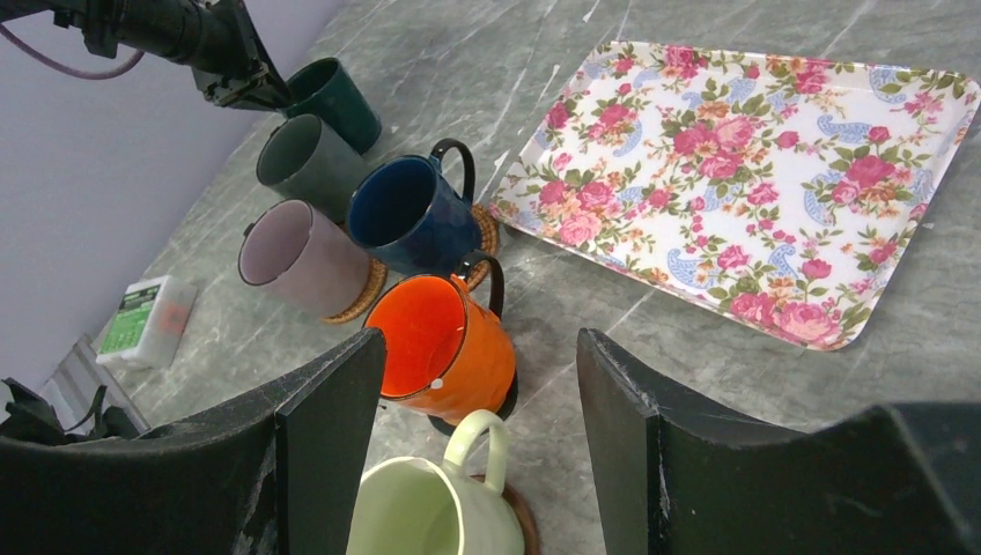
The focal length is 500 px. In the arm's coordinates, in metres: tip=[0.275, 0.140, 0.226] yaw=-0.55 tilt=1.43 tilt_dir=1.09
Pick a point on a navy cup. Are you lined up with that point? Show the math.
Navy cup: at (417, 239)
Spot straight below the gripper: (641, 466)
Gap right in the picture: about -0.131 m
Gap up in the picture: about 0.162 m
Picture right, in the arm's axes = (cos(yaw), sin(yaw)) = (cos(-0.55), sin(-0.55)) = (0.853, -0.523)
Picture up, in the arm's axes = (-sin(yaw), cos(yaw)) = (0.523, 0.853)
Move = gap right * picture right + gap up * picture up = -0.131 * (0.853, -0.523) + 0.162 * (0.523, 0.853) = (-0.027, 0.207) m
Target = tip + move = (0.275, 0.140) + (-0.027, 0.207) = (0.248, 0.347) m
Distance to move = sqrt((-0.027)^2 + 0.207^2) = 0.209 m
Lined up (within 0.02 m)? 0.209 >= 0.02, so no
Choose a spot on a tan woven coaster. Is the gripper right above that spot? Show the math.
Tan woven coaster: at (485, 222)
Spot straight below the gripper: (641, 466)
Gap right in the picture: about -0.109 m
Gap up in the picture: about 0.220 m
Picture right, in the arm's axes = (cos(yaw), sin(yaw)) = (cos(-0.55), sin(-0.55)) = (0.853, -0.523)
Picture up, in the arm's axes = (-sin(yaw), cos(yaw)) = (0.523, 0.853)
Move = gap right * picture right + gap up * picture up = -0.109 * (0.853, -0.523) + 0.220 * (0.523, 0.853) = (0.022, 0.245) m
Target = tip + move = (0.275, 0.140) + (0.022, 0.245) = (0.297, 0.385) m
Distance to move = sqrt(0.022^2 + 0.245^2) = 0.246 m
Lined up (within 0.02 m)? 0.246 >= 0.02, so no
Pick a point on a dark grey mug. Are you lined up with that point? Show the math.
Dark grey mug: at (311, 168)
Spot straight below the gripper: (641, 466)
Gap right in the picture: about -0.256 m
Gap up in the picture: about 0.277 m
Picture right, in the arm's axes = (cos(yaw), sin(yaw)) = (cos(-0.55), sin(-0.55)) = (0.853, -0.523)
Picture up, in the arm's axes = (-sin(yaw), cos(yaw)) = (0.523, 0.853)
Move = gap right * picture right + gap up * picture up = -0.256 * (0.853, -0.523) + 0.277 * (0.523, 0.853) = (-0.073, 0.370) m
Target = tip + move = (0.275, 0.140) + (-0.073, 0.370) = (0.202, 0.510) m
Distance to move = sqrt((-0.073)^2 + 0.370^2) = 0.377 m
Lined up (within 0.02 m)? 0.377 >= 0.02, so no
